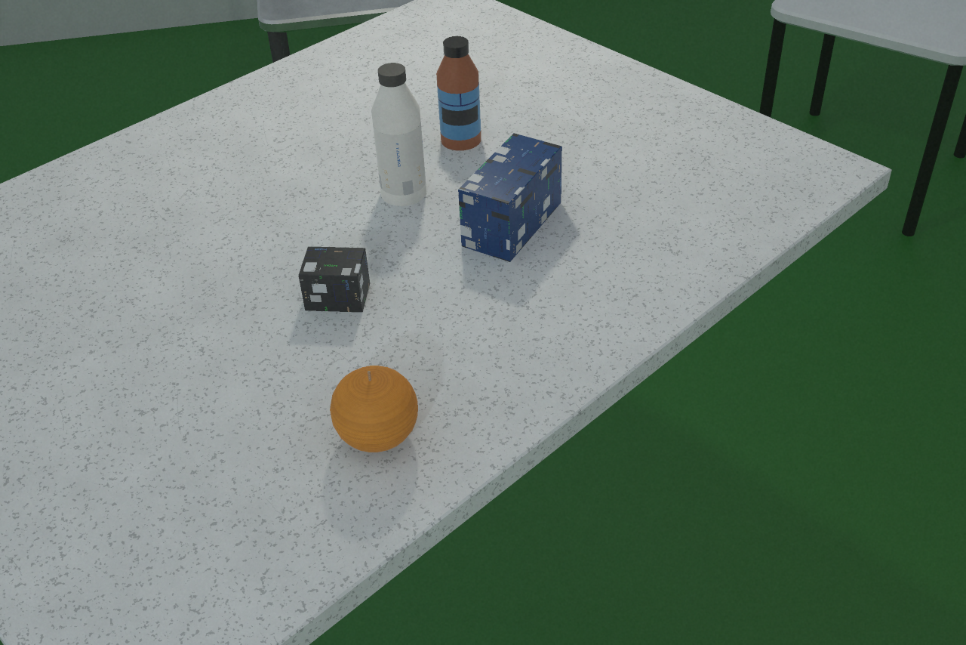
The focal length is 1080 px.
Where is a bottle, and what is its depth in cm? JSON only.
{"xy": [458, 97], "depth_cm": 128.8}
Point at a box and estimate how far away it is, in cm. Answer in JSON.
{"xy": [510, 196], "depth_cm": 112.8}
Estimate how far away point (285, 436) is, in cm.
99.3
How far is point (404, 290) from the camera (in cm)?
114.2
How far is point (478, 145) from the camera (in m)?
1.346
